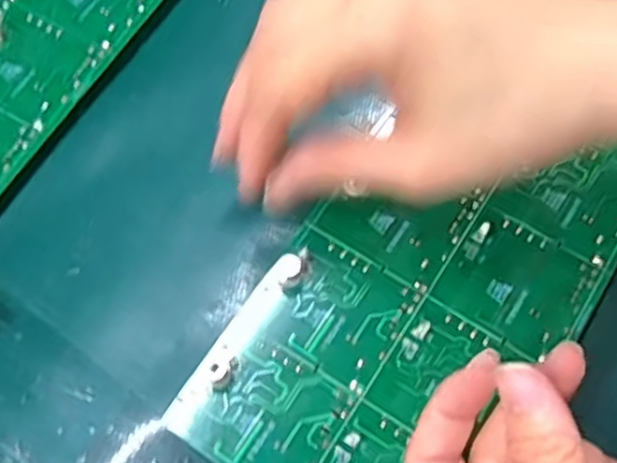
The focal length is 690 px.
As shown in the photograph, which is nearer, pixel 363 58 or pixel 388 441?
pixel 363 58

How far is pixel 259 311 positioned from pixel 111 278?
6.1 centimetres

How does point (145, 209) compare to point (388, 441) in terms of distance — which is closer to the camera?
point (388, 441)

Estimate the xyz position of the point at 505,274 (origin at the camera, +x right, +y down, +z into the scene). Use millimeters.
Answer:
(75, 17, 263)

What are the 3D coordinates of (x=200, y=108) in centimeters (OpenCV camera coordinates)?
(-4.6, -5.2, 29.7)

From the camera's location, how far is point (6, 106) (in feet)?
0.939

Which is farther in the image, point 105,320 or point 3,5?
point 3,5

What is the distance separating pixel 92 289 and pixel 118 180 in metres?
0.047

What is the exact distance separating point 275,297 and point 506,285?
0.285 ft

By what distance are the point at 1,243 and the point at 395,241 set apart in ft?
0.503

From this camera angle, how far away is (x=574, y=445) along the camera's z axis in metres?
0.181

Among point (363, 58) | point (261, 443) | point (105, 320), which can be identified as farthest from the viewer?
point (105, 320)

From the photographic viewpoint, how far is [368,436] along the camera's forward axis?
9.30 inches

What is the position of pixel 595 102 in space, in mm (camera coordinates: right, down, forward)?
(82, -37, 200)

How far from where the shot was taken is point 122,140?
11.37 inches

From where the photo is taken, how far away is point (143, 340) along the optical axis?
0.259 metres

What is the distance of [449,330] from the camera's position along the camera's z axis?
0.830 feet

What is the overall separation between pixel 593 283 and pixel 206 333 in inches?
5.80

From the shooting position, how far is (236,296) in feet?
0.868

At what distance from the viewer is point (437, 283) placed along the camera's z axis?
0.261m

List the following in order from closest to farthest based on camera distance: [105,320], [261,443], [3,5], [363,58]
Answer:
[363,58] < [261,443] < [105,320] < [3,5]

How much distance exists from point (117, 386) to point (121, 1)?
0.551 feet

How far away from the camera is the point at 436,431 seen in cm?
21.0
